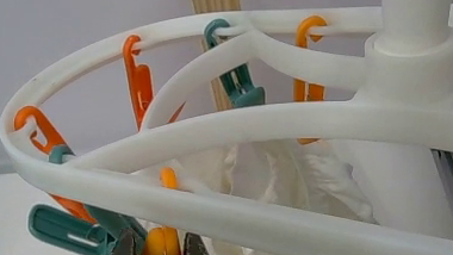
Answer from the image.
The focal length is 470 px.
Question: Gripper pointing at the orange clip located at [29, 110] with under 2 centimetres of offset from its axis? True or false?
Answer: false

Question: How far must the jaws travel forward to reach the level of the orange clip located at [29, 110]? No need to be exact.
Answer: 0.05 metres

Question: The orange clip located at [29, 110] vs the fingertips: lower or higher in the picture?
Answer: higher

